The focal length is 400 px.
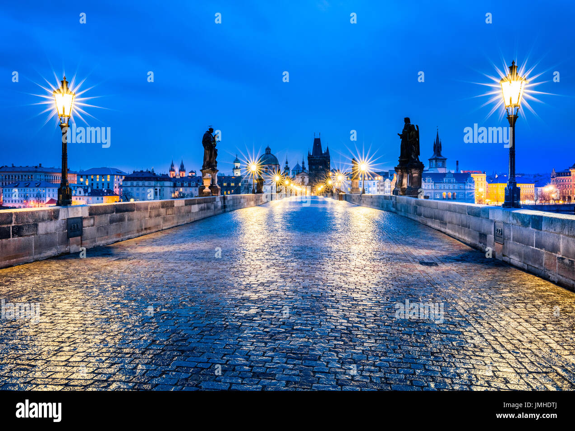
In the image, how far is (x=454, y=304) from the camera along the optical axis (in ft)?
16.5

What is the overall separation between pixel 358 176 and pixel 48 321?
49729 millimetres

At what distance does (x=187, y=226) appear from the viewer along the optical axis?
15.6m

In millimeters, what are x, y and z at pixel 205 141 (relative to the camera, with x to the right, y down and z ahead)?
(-4941, -4465, 24205)

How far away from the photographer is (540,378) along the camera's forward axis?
10.1 feet

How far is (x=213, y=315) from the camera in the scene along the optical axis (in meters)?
4.55

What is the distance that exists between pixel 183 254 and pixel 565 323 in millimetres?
7020

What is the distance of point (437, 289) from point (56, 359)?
4.75 metres

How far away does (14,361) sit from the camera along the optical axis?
3296mm

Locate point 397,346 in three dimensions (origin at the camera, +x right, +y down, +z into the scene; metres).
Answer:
(0.99, 1.19, 3.65)

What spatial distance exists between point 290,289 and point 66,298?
9.70 feet

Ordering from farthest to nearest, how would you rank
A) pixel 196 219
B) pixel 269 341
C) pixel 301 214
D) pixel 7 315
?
pixel 301 214, pixel 196 219, pixel 7 315, pixel 269 341

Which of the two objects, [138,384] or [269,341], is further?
[269,341]

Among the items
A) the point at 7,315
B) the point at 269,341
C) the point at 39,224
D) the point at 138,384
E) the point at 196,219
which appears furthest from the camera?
the point at 196,219

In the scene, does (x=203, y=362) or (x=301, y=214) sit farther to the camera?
(x=301, y=214)

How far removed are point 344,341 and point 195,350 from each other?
1.35 m

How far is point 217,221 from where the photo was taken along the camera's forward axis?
60.2 feet

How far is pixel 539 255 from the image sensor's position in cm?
661

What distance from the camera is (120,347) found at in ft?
11.9

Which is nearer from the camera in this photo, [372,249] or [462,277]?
[462,277]

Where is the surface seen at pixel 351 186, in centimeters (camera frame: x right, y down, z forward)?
(825, -366, 5146)

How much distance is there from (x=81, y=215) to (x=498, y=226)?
9353 mm

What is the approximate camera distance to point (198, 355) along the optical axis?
136 inches
